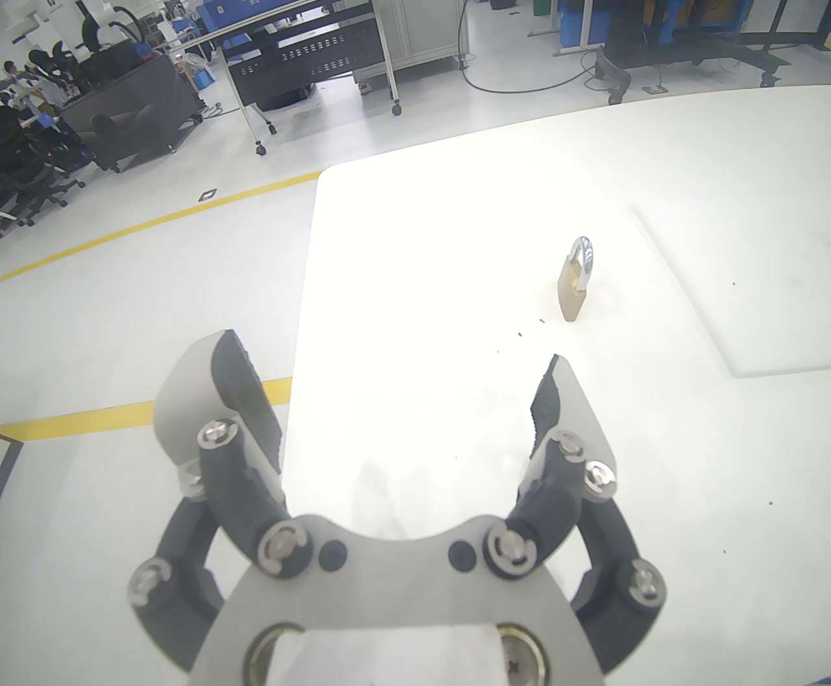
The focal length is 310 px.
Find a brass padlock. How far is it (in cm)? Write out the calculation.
Pixel: (575, 275)
Edge pixels: (564, 318), (584, 236)
Size in the image = √((584 − 564)² + (318 − 236)²) = 84 px
Real size ≈ 6.7 cm
Depth = focal length × real size / size in the image = 310 × 6.7 / 84 = 24.7 cm
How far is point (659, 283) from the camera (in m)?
0.260
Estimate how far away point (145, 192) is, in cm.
240.5
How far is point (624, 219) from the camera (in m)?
0.305
